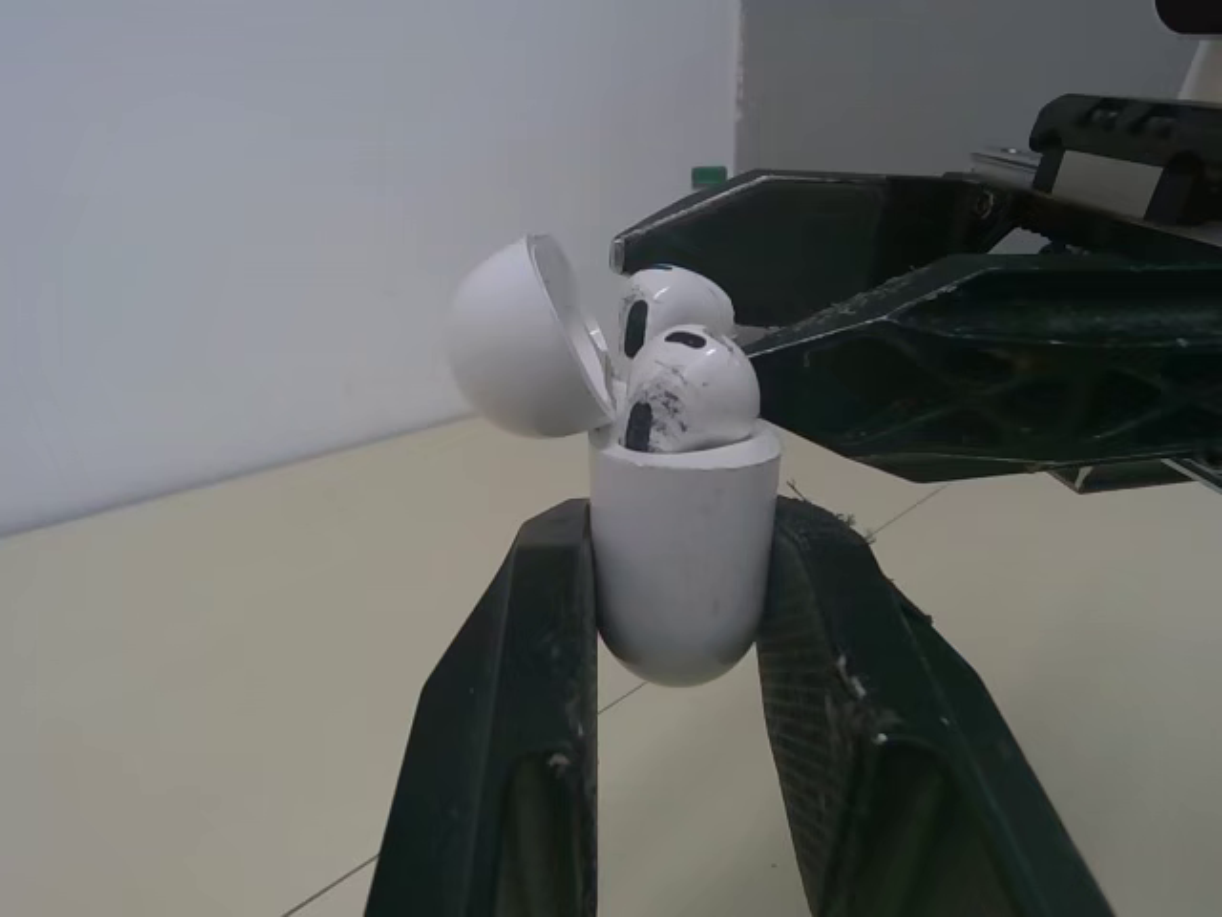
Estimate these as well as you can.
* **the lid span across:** 16 millimeters.
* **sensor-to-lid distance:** 75 millimeters.
